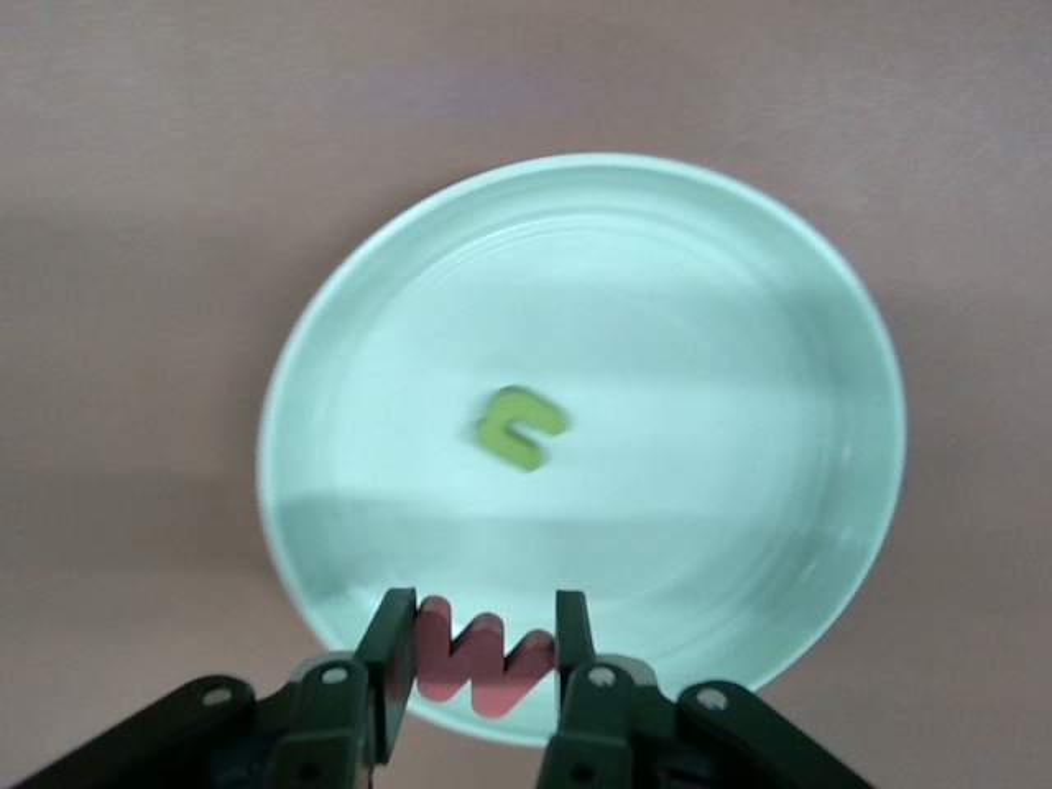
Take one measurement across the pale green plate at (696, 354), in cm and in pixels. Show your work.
Physical span ≈ 19.1 cm
Edge pixels: (275, 373), (902, 459)
Span in the image = √((902 - 275)² + (459 - 373)²) = 633 px
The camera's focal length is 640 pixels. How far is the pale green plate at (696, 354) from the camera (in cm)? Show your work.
Depth = focal length × physical span / span in the image = 640 × 19.1 / 633 = 19.3 cm
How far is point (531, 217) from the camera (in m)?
0.185
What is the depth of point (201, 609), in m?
0.228
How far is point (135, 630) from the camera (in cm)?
22.9
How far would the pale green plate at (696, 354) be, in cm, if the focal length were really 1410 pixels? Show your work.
Depth = focal length × physical span / span in the image = 1410 × 19.1 / 633 = 42.5 cm
